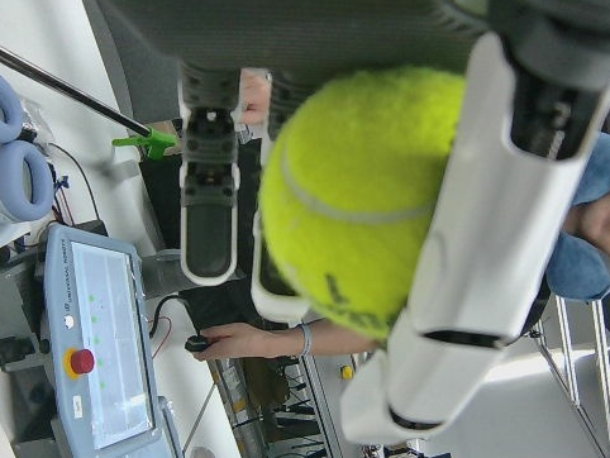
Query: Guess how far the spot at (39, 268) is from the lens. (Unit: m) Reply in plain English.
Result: The camera depth at the spot at (39, 268) is 0.710 m.
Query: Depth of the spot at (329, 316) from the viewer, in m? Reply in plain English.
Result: In camera coordinates, the spot at (329, 316) has a depth of 0.121 m.
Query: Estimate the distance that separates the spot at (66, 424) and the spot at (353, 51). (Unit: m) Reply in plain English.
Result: The vector from the spot at (66, 424) to the spot at (353, 51) has a length of 0.678 m.
